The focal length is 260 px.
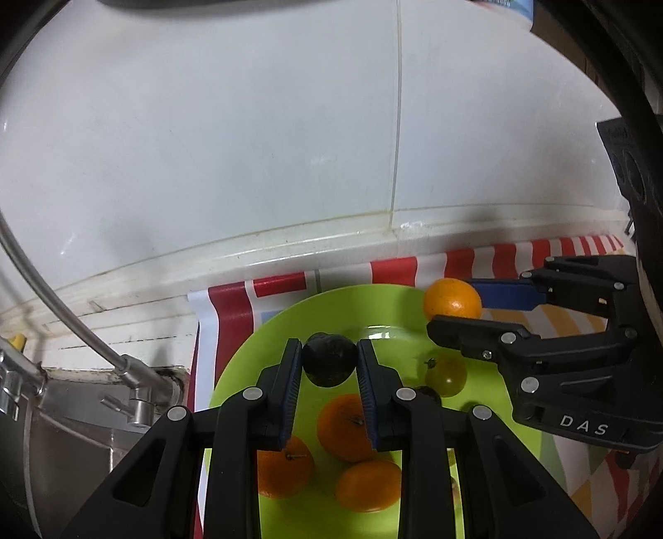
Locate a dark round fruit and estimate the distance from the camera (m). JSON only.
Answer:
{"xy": [329, 360], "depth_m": 0.106}

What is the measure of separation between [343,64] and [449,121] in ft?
0.28

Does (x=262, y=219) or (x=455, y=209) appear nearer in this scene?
(x=262, y=219)

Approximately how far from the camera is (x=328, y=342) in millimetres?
110

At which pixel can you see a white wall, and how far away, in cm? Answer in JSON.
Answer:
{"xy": [248, 145], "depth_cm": 13.8}

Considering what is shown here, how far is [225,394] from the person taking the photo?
14.2 centimetres

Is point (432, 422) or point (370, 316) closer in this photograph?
point (432, 422)

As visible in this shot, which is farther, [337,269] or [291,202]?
[337,269]

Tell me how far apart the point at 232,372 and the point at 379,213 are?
16.1 cm

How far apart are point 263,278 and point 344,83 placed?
0.15 m

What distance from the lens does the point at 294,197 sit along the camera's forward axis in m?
0.17

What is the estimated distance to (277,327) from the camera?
6.93 inches

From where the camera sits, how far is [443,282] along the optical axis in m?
0.13

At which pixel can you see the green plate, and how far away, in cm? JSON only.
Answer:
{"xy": [232, 373], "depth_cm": 15.2}

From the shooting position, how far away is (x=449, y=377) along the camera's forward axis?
0.445 feet

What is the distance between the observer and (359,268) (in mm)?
205

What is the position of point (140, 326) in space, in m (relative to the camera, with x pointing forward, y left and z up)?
(0.199, 0.186, -0.045)

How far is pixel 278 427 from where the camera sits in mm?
66

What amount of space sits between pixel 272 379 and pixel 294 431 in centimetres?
7.6

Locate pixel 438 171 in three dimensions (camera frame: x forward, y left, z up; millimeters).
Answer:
(174, -86, 87)
